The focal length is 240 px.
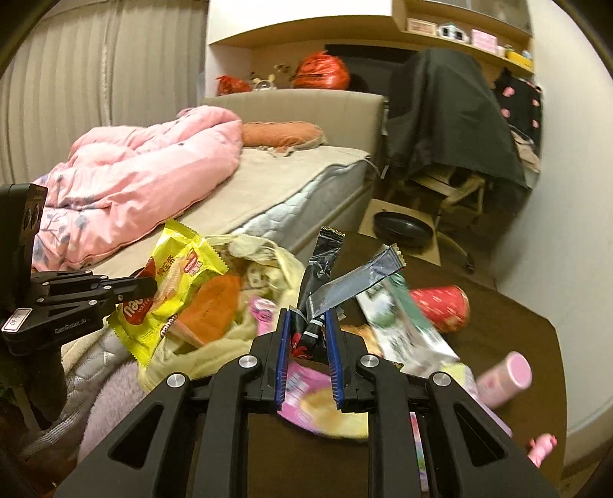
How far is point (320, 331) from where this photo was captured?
0.375 ft

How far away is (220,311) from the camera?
0.340 m

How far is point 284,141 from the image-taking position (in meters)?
1.020

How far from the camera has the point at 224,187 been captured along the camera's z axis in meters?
0.645

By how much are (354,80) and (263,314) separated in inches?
78.37

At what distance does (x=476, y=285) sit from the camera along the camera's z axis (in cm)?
37.3

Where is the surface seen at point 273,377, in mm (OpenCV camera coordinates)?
(-11, 41, 73)

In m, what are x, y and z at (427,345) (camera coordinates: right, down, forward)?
(0.116, 0.085, 0.197)

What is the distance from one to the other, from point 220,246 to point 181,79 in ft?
8.522

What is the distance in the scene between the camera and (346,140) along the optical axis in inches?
46.22

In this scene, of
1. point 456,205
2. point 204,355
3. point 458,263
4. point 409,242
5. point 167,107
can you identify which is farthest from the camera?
point 167,107

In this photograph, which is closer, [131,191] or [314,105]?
[131,191]

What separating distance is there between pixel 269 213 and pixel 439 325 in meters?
0.424

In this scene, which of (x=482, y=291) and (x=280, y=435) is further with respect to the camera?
(x=482, y=291)

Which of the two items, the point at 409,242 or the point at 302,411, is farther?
the point at 409,242

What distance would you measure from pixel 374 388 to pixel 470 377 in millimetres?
256

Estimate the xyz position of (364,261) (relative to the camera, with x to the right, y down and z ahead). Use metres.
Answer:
(0.097, 0.007, 0.394)

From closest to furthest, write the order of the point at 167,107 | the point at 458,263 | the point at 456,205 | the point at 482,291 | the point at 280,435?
the point at 280,435 → the point at 482,291 → the point at 456,205 → the point at 458,263 → the point at 167,107

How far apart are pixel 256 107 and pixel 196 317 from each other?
1506 millimetres

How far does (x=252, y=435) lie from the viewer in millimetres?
176

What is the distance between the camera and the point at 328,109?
113.2cm

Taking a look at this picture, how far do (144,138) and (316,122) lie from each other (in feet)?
3.009

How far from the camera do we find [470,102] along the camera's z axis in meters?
0.583
